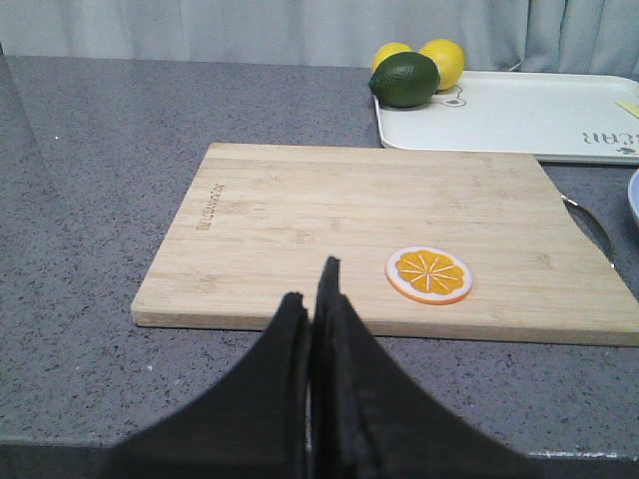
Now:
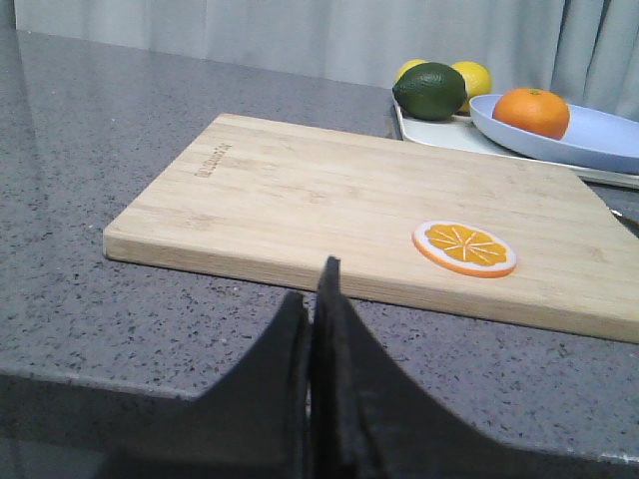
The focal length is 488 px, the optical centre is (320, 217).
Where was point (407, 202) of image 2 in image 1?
[382, 227]
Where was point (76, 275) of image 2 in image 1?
[116, 347]
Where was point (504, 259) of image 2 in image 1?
[461, 284]
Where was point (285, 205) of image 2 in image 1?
[276, 250]
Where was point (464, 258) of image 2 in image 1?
[427, 289]
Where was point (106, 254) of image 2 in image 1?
[135, 323]
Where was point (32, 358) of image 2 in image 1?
[98, 431]
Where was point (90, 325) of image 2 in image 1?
[135, 394]
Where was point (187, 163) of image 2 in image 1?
[188, 215]
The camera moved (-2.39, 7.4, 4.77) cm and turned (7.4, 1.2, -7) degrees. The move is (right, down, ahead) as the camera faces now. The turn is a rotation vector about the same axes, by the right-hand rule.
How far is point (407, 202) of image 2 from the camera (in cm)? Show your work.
Match in image 1: (382, 227)
Lens distortion: small
Without the rotation = (382, 227) rotated by (-7.4, -1.2, 7) degrees = (367, 297)
Parallax in y = 297 − 202 = 95 px
Pixels from centre = 297 − 217 = 80 px
Depth = (focal length × move down − pixels from centre × move ahead) ÷ parallax = (488 × 7.4 − 80 × 4.77) ÷ 95 = (3611.2 − 381.6) ÷ 95 = 3229.6 ÷ 95 = 34.0 cm
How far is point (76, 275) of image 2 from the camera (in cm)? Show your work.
Match in image 1: (116, 347)
Lens distortion: small
Without the rotation = (116, 347) rotated by (-7.4, -1.2, 7) degrees = (76, 390)
Parallax in y = 390 − 275 = 115 px
Pixels from centre = 390 − 217 = 173 px
Depth = (focal length × move down − pixels from centre × move ahead) ÷ parallax = (488 × 7.4 − 173 × 4.77) ÷ 115 = (3611.2 − 825.21) ÷ 115 = 2785.99 ÷ 115 = 24.2 cm
